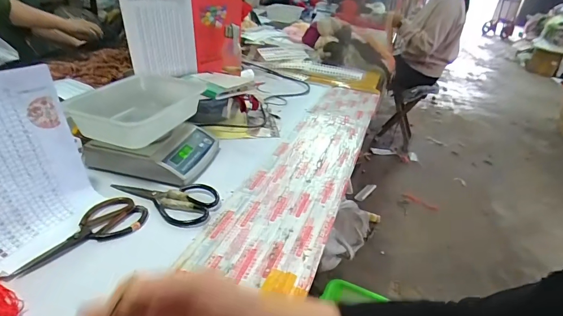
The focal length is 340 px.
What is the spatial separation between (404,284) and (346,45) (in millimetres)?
1102

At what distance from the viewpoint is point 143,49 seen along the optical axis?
96.1cm

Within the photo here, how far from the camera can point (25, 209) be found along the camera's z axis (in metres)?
0.562

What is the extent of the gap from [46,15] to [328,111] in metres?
0.989

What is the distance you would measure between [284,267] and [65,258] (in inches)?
13.19

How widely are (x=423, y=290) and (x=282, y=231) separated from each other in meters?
1.016

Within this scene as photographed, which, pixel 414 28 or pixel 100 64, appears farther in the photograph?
pixel 414 28

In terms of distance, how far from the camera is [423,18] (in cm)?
209.6

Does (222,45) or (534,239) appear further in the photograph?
(534,239)

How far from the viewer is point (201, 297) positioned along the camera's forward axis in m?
0.271

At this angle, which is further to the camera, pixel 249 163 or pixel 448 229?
pixel 448 229

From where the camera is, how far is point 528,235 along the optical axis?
1.796m

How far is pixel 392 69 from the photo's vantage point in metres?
1.894

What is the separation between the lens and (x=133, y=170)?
0.722 meters

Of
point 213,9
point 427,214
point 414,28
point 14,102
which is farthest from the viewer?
point 414,28

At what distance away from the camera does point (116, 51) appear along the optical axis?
127.2 centimetres

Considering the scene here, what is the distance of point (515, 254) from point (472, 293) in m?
0.437

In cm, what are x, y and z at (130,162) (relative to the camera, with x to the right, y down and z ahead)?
(-31.4, 0.9, 71.6)

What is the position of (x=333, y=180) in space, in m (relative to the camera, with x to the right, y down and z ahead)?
(0.118, 0.052, 0.783)

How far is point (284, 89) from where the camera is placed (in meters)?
1.328

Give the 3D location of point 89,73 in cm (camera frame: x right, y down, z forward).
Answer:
(-62.3, -27.4, 111.7)

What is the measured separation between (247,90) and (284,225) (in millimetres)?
488

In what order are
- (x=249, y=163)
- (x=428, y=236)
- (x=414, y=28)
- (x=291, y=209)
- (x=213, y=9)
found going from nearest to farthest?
(x=291, y=209), (x=249, y=163), (x=213, y=9), (x=428, y=236), (x=414, y=28)
